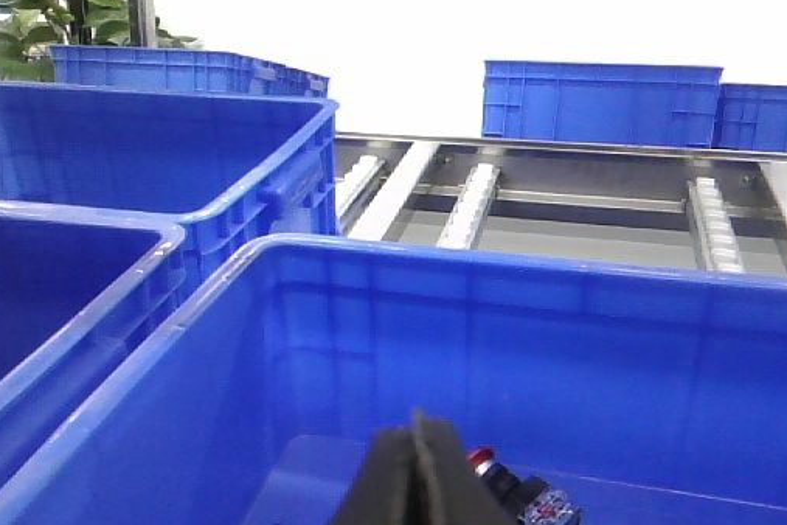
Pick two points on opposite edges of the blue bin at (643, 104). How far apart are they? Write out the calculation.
True size ≈ 41.5 cm
Edge pixels: (485, 98), (716, 107)
Size in pixels = √((716 − 485)² + (107 − 98)²) = 231 px
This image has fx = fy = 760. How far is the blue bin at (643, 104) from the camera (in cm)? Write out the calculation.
Distance from the camera = focal length × true size / size in pixels = 760 × 41.5 / 231 = 136.5 cm
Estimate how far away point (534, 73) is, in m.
1.439
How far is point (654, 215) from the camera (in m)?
1.068
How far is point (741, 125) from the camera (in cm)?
164.7
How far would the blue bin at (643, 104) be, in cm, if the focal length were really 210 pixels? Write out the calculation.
Distance from the camera = focal length × true size / size in pixels = 210 × 41.5 / 231 = 37.7 cm
